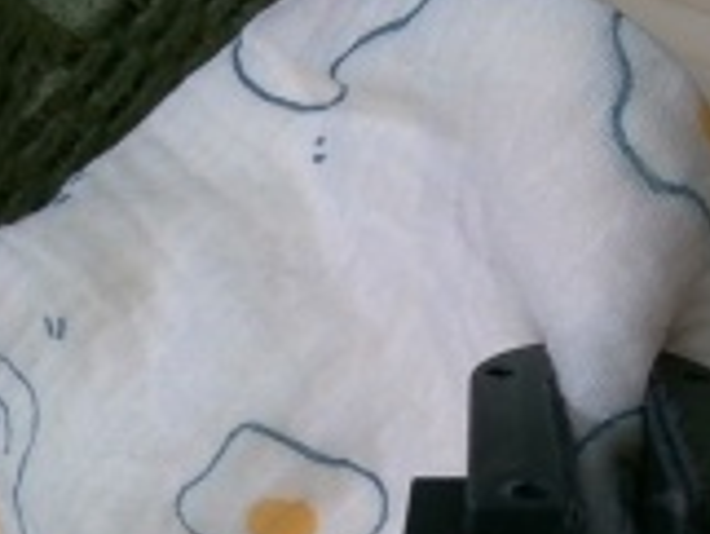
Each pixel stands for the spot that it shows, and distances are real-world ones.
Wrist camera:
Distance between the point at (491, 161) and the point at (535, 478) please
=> Around 2.1 in.
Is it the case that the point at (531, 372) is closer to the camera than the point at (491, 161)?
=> Yes.
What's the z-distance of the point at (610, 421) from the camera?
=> Around 3.7 in.
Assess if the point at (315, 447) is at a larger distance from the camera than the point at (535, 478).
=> Yes.
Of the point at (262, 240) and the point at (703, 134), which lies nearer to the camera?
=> The point at (703, 134).
